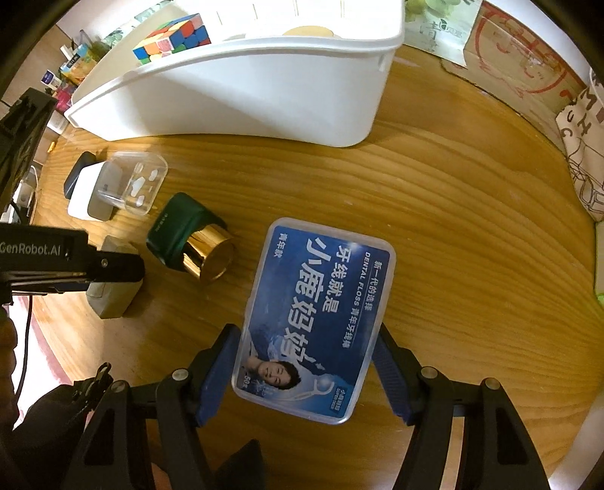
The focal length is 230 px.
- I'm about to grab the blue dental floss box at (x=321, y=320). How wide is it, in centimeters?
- Approx. 5.7 centimeters
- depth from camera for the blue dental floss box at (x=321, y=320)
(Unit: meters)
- Approx. 0.094 meters
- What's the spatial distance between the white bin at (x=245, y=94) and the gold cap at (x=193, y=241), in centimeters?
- Approx. 8.3 centimeters
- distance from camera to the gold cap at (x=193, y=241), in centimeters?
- Approx. 10.6 centimeters
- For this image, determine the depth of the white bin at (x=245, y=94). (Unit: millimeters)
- Approx. 94 millimeters
